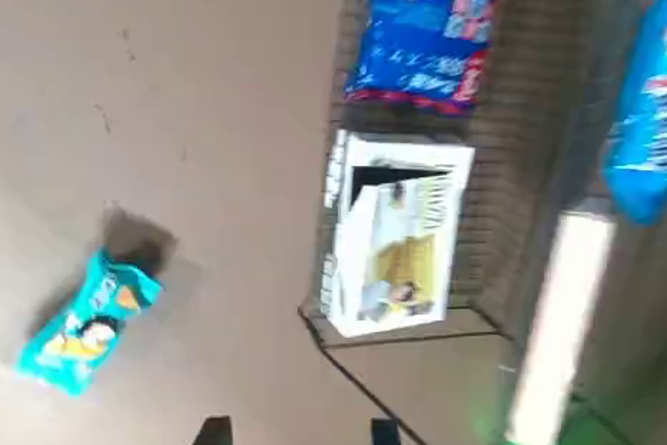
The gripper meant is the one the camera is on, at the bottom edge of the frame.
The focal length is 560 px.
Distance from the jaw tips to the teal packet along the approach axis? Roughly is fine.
about 10 inches
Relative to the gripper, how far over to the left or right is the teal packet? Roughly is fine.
left 7 inches
